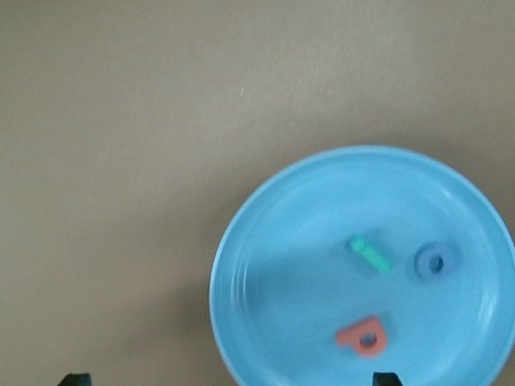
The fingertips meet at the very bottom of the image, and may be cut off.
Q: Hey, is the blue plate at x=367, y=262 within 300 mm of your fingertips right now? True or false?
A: True.
